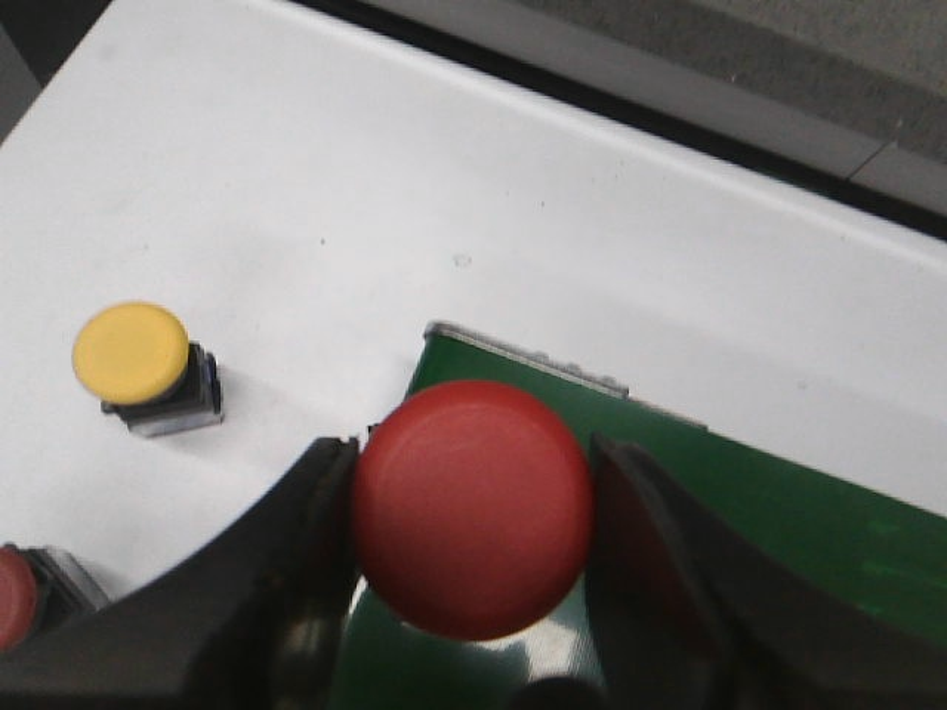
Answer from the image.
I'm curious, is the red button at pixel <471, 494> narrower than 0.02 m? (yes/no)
no
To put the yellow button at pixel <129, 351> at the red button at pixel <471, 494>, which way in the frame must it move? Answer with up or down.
down
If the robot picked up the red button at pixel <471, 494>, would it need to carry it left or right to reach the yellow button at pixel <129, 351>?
left
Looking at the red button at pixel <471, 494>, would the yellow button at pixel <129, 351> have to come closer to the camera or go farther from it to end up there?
closer
